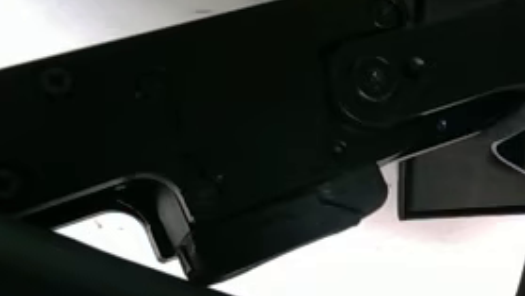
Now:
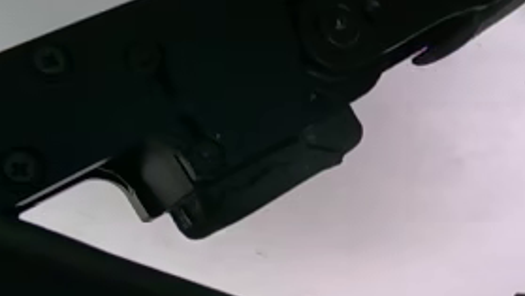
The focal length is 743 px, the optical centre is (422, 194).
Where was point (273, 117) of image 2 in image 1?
on the gripper
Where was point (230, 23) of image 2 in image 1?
on the gripper
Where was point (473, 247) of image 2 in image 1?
out of view
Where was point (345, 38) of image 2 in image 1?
on the gripper
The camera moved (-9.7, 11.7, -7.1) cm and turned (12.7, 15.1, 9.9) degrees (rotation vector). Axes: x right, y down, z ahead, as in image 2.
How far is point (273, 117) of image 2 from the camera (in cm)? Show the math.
Match in image 1: it moves with the camera, so can't triangulate
Depth: about 8.6 cm
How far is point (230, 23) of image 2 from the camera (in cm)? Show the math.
Match in image 1: it moves with the camera, so can't triangulate
Depth: about 8.4 cm
